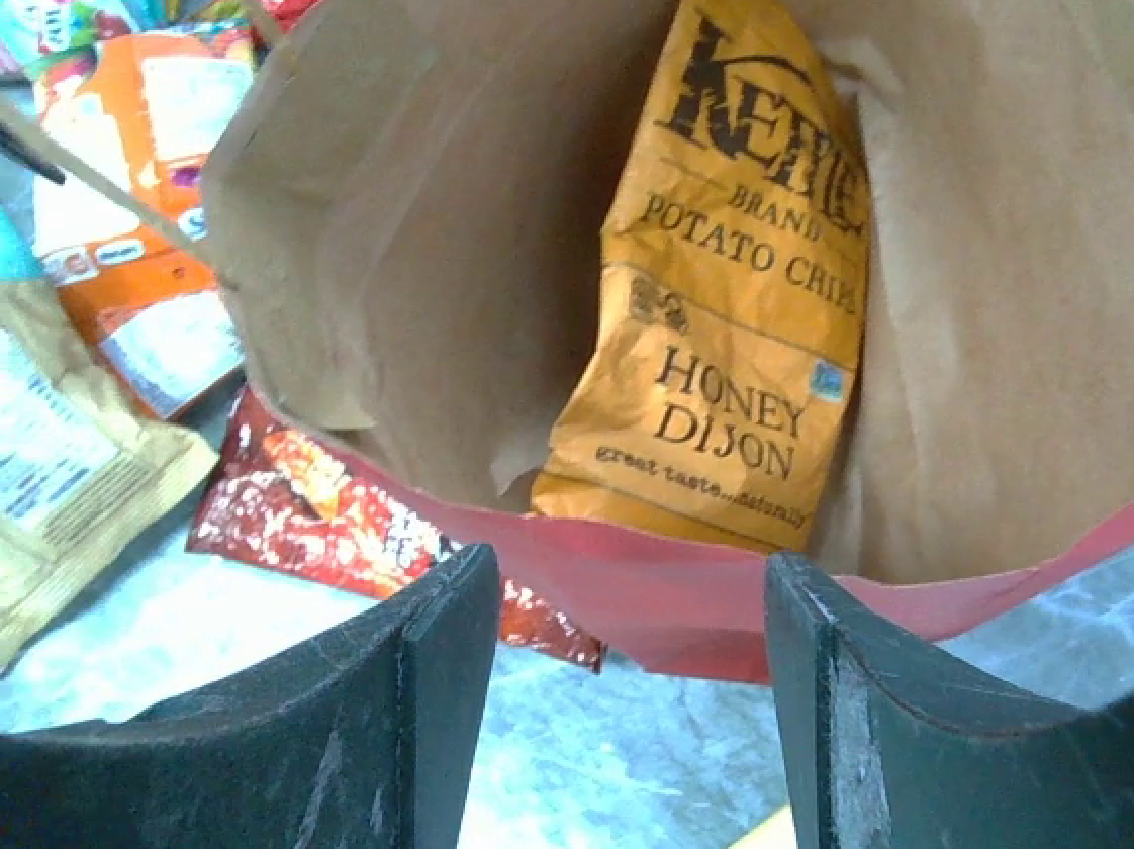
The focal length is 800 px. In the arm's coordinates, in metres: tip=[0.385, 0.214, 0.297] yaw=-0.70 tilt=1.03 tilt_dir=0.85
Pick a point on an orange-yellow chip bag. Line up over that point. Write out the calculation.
Orange-yellow chip bag: at (142, 106)
Where the gripper would land: (644, 560)
Error right in the image ≈ -0.256 m
Error up in the image ≈ 0.238 m
Image right, in the arm's axes = (cos(yaw), sin(yaw)) = (cos(-0.70), sin(-0.70)) = (0.765, -0.644)
Image up, in the arm's axes = (-sin(yaw), cos(yaw)) = (0.644, 0.765)
Move = error right * image right + error up * image up = -0.256 * (0.765, -0.644) + 0.238 * (0.644, 0.765) = (-0.043, 0.347) m
Goal = tip + move = (0.385, 0.214) + (-0.043, 0.347) = (0.342, 0.561) m
Distance to move = sqrt((-0.043)^2 + 0.347^2) = 0.350 m
Lined up before moving (within 0.02 m)? 0.350 >= 0.02, so no
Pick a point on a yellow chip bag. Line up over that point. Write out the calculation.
Yellow chip bag: at (698, 429)
Where the gripper would land: (644, 560)
Error right in the image ≈ 0.025 m
Error up in the image ≈ 0.063 m
Image right, in the arm's axes = (cos(yaw), sin(yaw)) = (cos(-0.70), sin(-0.70)) = (0.765, -0.644)
Image up, in the arm's axes = (-sin(yaw), cos(yaw)) = (0.644, 0.765)
Move = error right * image right + error up * image up = 0.025 * (0.765, -0.644) + 0.063 * (0.644, 0.765) = (0.060, 0.032) m
Goal = tip + move = (0.385, 0.214) + (0.060, 0.032) = (0.445, 0.246) m
Distance to move = sqrt(0.060^2 + 0.032^2) = 0.068 m
Lined up before moving (within 0.02 m)? 0.068 >= 0.02, so no
